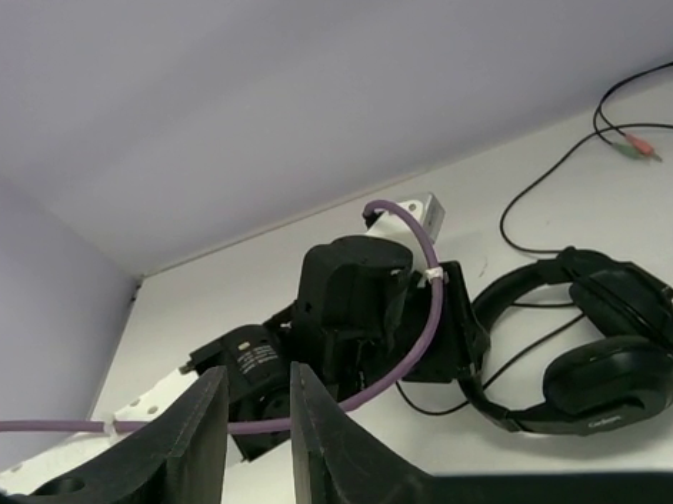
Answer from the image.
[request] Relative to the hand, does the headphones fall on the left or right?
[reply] Should be right.
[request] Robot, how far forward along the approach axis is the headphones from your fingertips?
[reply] Looks like 0.124 meters.
